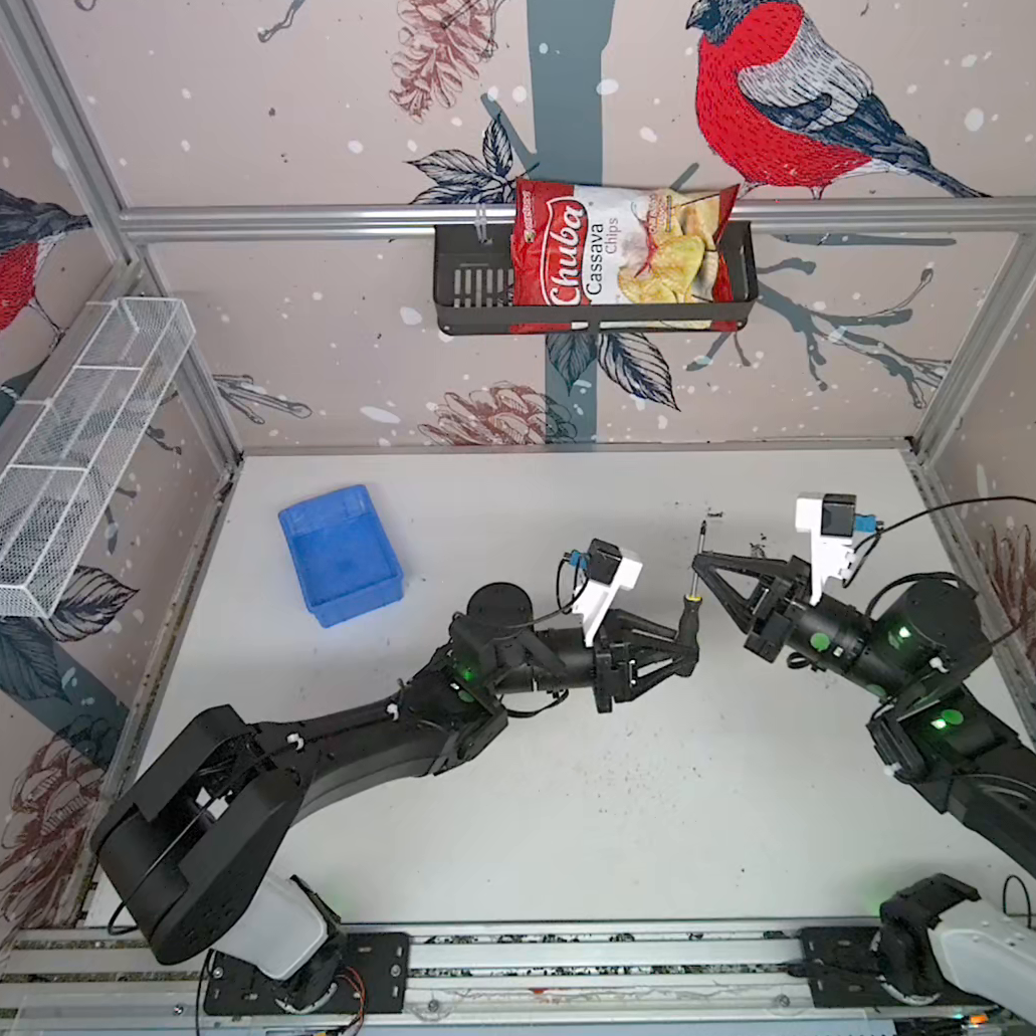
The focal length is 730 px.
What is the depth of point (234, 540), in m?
1.131
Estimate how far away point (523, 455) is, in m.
1.280
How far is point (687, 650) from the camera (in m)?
0.692
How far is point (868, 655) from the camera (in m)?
0.606
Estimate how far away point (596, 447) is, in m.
1.277
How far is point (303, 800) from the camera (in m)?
0.480
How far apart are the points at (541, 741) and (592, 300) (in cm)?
54.9
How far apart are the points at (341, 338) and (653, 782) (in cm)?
77.2
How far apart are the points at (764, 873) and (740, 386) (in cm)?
71.9
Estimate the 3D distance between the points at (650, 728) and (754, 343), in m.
0.605
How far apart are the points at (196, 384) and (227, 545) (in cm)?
25.4
